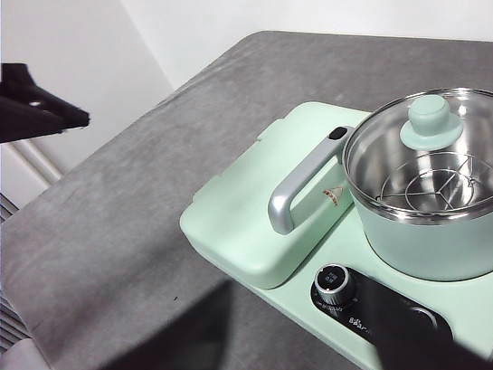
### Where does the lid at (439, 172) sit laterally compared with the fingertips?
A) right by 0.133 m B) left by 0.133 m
A

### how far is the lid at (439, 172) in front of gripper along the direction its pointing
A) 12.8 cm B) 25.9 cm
B

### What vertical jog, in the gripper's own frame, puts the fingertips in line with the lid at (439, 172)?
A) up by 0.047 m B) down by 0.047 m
B

